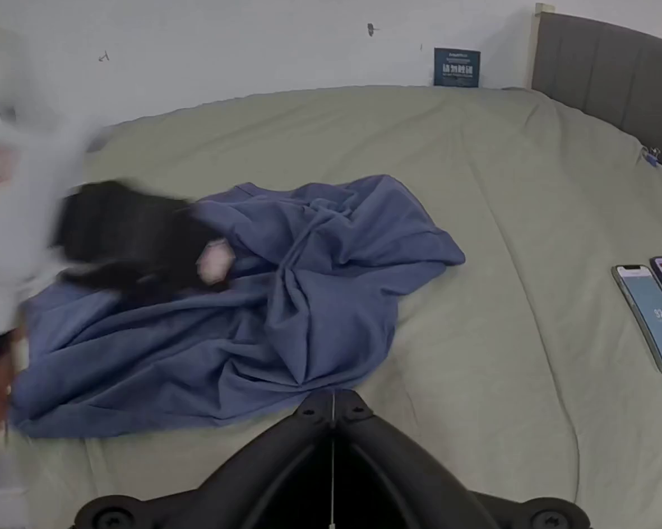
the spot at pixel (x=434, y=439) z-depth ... 194 millimeters.
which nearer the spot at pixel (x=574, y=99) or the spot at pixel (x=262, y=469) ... The spot at pixel (x=262, y=469).
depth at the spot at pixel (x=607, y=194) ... 380 millimeters.
